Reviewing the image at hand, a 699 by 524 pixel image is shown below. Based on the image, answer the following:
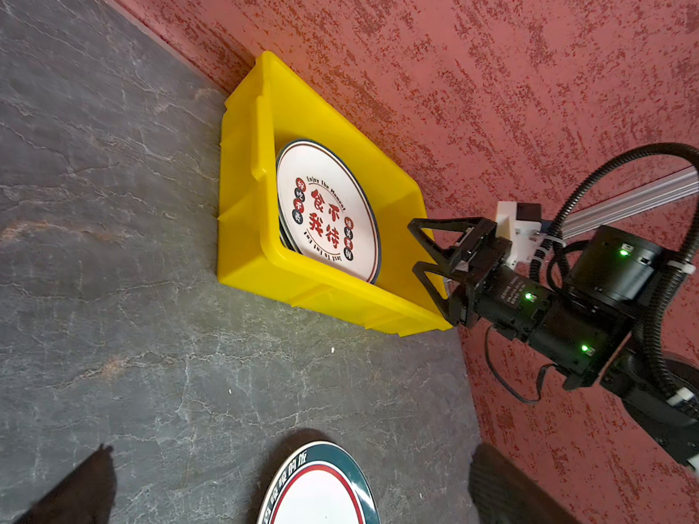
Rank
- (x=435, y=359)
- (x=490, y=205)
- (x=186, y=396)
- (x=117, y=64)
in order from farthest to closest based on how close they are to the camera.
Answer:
(x=490, y=205) → (x=435, y=359) → (x=117, y=64) → (x=186, y=396)

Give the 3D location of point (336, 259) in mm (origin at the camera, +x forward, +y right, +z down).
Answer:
(467, -20, -3)

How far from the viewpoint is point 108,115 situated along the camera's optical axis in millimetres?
310

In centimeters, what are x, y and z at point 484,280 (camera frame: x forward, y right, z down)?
(40.1, 13.5, 1.8)

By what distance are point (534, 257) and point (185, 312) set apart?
371 mm

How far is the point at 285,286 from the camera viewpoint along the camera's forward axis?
36.7cm

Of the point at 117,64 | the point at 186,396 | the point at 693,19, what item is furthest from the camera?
the point at 693,19

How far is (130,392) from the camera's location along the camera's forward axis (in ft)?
0.82

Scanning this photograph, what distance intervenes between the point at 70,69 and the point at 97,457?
0.35 meters

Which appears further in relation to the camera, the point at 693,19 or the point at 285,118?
the point at 693,19

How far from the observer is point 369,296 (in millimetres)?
402

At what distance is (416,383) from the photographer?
625 millimetres

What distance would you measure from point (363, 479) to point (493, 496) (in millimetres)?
362

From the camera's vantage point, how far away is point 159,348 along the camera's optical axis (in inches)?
10.99

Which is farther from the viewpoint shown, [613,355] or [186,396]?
[613,355]

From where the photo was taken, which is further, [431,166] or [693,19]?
[431,166]

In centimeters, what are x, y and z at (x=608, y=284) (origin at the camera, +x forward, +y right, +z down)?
(34.9, 21.7, 1.8)

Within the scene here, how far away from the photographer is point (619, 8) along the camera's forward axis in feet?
1.56

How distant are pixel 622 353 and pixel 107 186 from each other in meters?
0.46

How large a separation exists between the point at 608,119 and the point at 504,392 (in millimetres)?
518

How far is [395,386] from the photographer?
566 millimetres

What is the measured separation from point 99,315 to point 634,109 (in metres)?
0.75

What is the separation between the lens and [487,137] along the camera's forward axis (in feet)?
2.05
